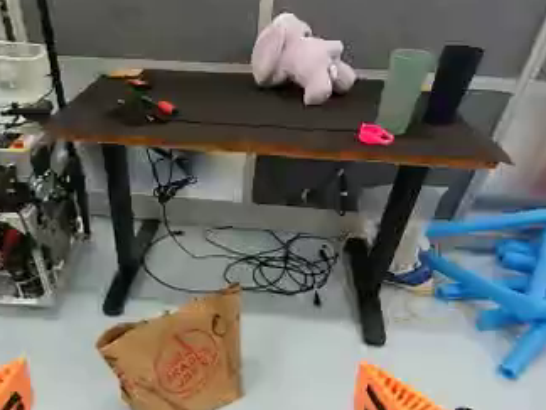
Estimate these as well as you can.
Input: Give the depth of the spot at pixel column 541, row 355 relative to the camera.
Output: about 4.6 ft
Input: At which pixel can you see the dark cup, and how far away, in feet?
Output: column 452, row 86, 3.8 ft
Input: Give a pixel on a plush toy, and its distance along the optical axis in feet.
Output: column 305, row 63, 4.1 ft
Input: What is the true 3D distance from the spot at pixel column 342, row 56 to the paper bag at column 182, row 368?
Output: about 3.8 ft
